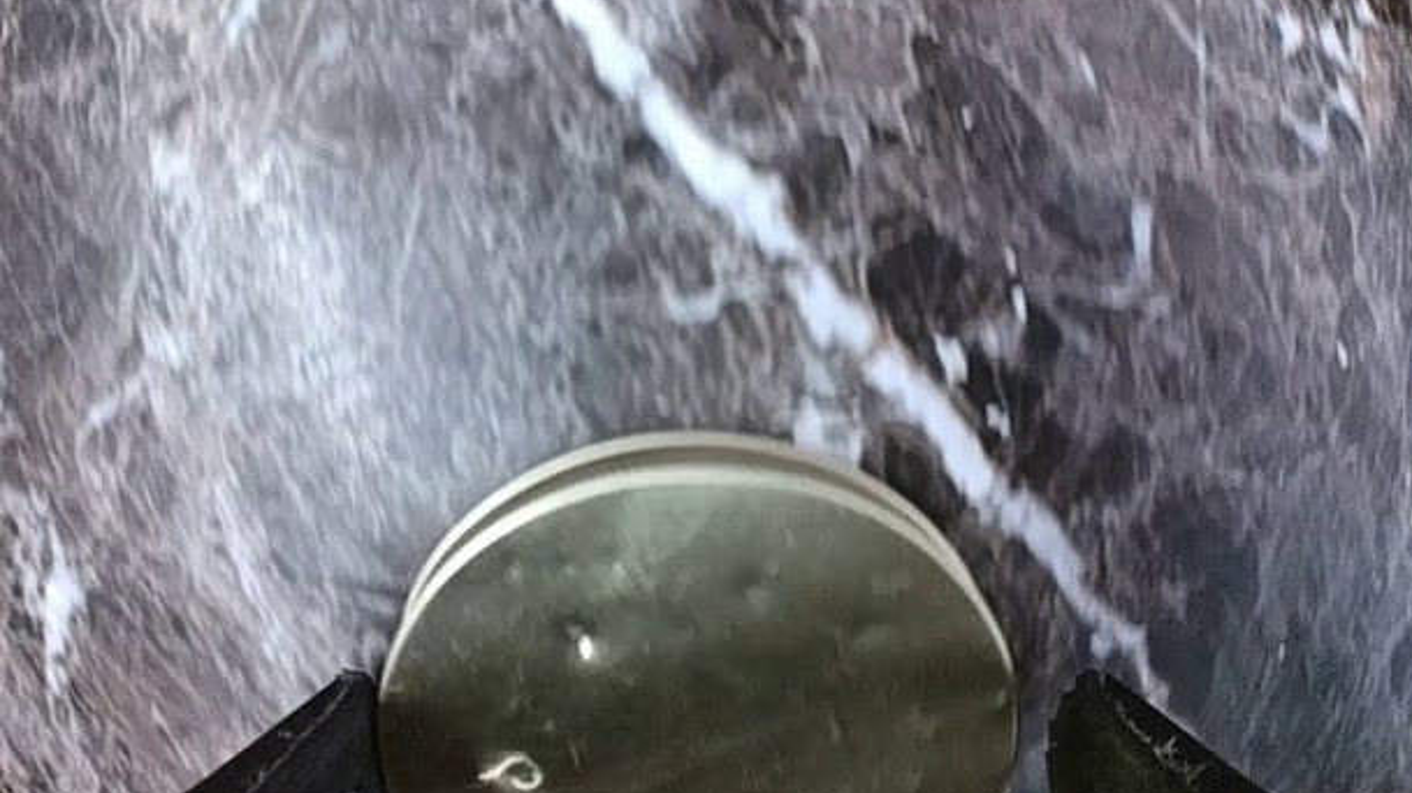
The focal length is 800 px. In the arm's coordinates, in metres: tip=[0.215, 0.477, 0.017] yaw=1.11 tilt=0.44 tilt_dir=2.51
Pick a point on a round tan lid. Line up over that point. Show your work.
Round tan lid: at (696, 661)
Going straight down, the gripper lands at: (723, 730)
Error right in the image ≈ -0.004 m
Error up in the image ≈ 0.014 m
Image right, in the arm's axes = (cos(yaw), sin(yaw)) = (cos(1.11), sin(1.11)) = (0.445, 0.896)
Image up, in the arm's axes = (-sin(yaw), cos(yaw)) = (-0.896, 0.445)
Move = error right · image right + error up · image up = -0.004 · (0.445, 0.896) + 0.014 · (-0.896, 0.445) = (-0.014, 0.003) m
Target = tip + move = (0.215, 0.477) + (-0.014, 0.003) = (0.201, 0.480) m
Length of the move = √((-0.014)² + 0.003²) = 0.014 m
Lined up already (within 0.02 m)? 0.014 < 0.02, so yes
